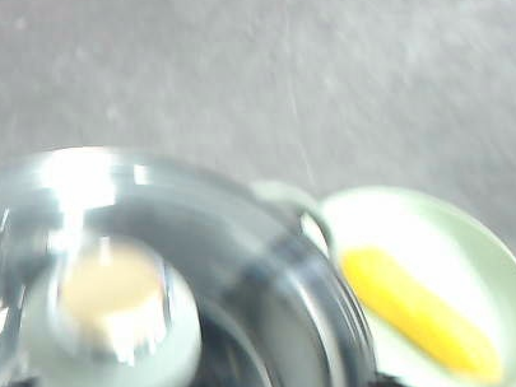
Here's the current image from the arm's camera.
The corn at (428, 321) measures 3.7 cm across.
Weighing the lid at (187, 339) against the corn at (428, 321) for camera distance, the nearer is the lid.
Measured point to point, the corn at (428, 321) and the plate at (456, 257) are 9.8 cm apart.
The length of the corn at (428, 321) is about 14.4 cm.
